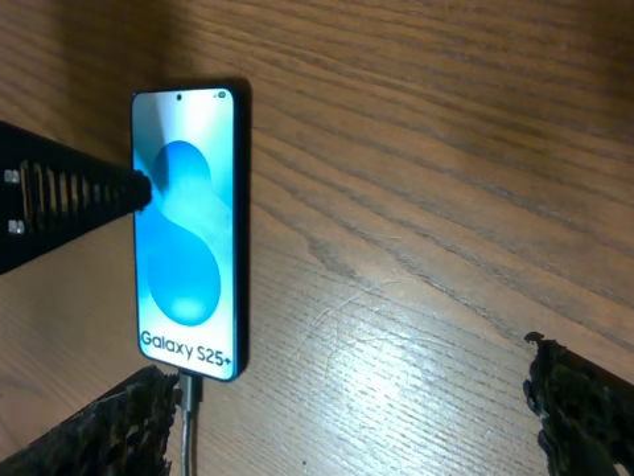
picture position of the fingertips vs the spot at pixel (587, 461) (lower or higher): higher
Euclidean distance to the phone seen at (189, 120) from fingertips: 17.7 centimetres
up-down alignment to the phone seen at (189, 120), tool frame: up 3.3 centimetres
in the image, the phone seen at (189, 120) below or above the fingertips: above
